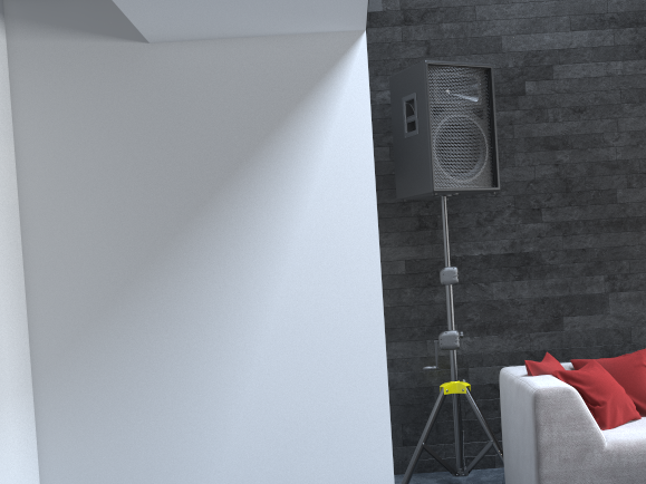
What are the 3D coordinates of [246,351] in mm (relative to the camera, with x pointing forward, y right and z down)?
(4223, -329, 470)

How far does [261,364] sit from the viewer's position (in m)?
4.22

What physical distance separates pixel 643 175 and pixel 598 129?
378 millimetres

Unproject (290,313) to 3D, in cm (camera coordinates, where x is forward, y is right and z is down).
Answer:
(422, -14, 31)

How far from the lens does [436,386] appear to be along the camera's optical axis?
580cm

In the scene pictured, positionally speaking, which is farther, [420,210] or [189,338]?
[420,210]

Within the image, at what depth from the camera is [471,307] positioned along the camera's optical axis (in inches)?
229

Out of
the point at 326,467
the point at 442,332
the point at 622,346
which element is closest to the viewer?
the point at 326,467

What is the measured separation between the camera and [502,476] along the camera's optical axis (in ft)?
18.2

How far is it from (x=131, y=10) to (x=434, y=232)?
2615mm

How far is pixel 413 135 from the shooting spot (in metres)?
5.30

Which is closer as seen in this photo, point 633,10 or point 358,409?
point 358,409

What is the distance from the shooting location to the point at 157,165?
4255 millimetres

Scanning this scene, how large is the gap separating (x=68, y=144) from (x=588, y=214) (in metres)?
3.07

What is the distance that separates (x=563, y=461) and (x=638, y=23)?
115 inches

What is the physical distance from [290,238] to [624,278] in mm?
2486

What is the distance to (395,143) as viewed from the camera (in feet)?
18.1

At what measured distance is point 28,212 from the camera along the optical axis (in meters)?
4.26

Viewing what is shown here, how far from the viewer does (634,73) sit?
19.1 feet

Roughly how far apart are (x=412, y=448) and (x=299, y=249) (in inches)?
81.5

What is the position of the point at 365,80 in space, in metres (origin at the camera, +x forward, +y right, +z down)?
(4.24, 0.18, -0.68)

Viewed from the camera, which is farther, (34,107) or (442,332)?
(442,332)

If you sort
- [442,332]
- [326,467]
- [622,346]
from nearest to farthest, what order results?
[326,467] < [442,332] < [622,346]
